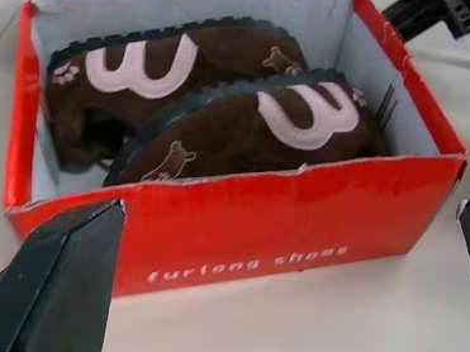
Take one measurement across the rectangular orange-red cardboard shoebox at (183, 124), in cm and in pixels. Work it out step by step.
Real span ≈ 18.9 cm
Opposite edges: (11, 128), (447, 120)
Apparent span = √((447 - 11)² + (128 - 120)²) = 436 px
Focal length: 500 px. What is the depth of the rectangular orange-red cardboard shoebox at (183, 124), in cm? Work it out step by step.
Distance = focal length · real span / apparent span = 500 · 18.9 / 436 = 21.7 cm
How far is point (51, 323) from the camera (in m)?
0.07
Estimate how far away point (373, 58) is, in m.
0.28
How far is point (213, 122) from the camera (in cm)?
22.7
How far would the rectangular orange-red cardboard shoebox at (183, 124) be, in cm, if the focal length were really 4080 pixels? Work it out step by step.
Distance = focal length · real span / apparent span = 4080 · 18.9 / 436 = 176.9 cm
